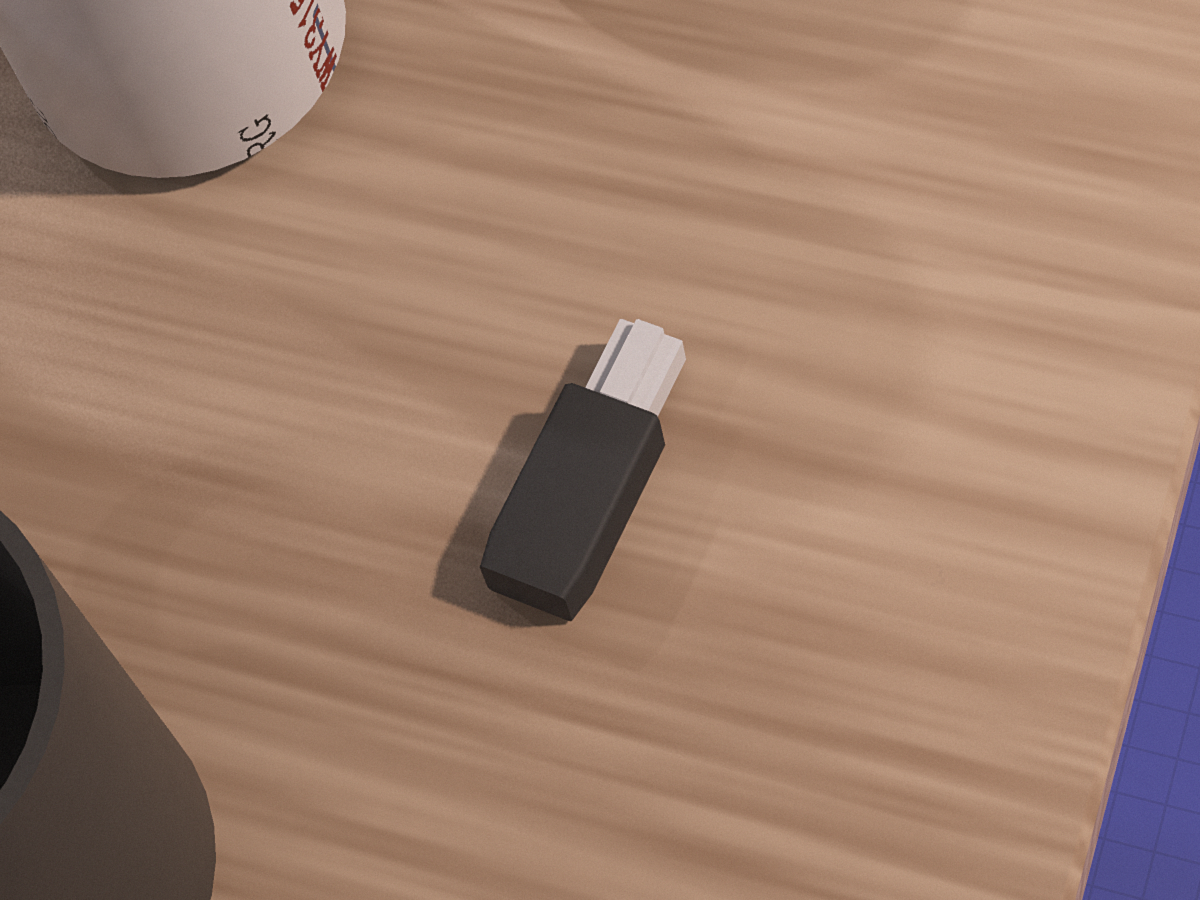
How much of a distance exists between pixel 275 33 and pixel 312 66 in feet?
0.058

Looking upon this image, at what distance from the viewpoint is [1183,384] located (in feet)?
1.589

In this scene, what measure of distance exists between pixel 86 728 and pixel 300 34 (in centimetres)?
15.3

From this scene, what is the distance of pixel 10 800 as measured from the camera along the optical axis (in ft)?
1.261

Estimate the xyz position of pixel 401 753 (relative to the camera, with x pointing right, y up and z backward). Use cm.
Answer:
(-3.2, -4.9, -47.3)

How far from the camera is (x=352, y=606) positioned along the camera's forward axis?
1.591 feet

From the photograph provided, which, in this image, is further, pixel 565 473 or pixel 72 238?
pixel 72 238

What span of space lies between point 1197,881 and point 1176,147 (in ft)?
2.955

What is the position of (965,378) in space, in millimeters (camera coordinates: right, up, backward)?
(61, 12, -489)

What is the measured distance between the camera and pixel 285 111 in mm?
514

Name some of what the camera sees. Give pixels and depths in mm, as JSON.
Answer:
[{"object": "plug", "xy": [584, 475], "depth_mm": 477}]

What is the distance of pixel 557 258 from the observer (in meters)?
0.508

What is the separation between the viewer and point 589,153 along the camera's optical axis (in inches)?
20.34

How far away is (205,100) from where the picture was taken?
1.636ft

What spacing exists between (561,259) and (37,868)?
0.158 metres

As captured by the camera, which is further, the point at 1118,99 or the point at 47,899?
the point at 1118,99

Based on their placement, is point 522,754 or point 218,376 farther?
point 218,376

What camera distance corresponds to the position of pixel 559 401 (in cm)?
48.3
